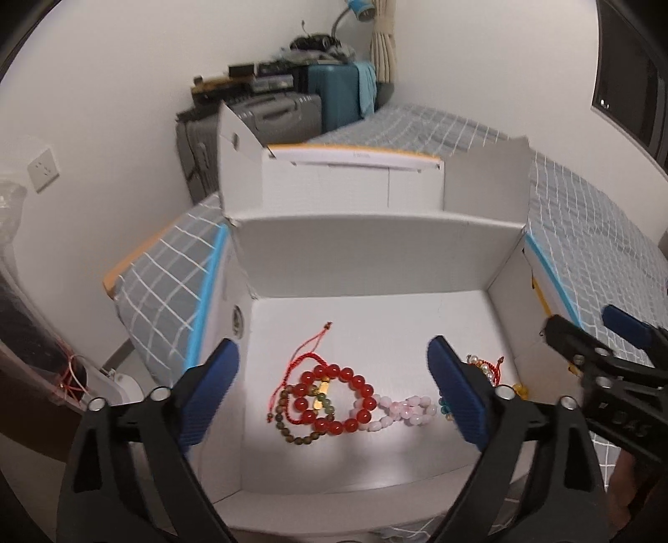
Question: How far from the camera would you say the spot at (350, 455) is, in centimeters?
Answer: Somewhere near 19.5 cm.

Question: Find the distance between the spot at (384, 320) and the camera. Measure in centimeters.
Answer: The camera is 29.4 cm from the spot at (384, 320).

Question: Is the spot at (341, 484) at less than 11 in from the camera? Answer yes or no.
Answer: Yes

